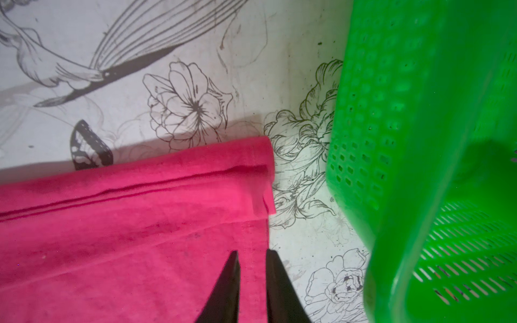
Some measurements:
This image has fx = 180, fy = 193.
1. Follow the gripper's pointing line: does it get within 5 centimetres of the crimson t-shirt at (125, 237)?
no
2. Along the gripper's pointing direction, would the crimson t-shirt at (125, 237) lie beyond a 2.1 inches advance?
no
